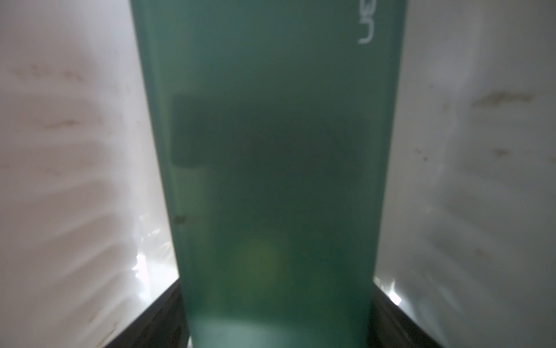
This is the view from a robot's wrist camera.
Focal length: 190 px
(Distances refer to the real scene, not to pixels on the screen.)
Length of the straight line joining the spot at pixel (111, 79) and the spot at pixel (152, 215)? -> Roughly 0.057 meters.
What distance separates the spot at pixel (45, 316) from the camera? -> Roughly 0.067 meters.
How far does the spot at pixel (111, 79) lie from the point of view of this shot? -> Roughly 0.073 meters.
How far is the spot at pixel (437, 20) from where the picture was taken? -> Roughly 0.067 meters.
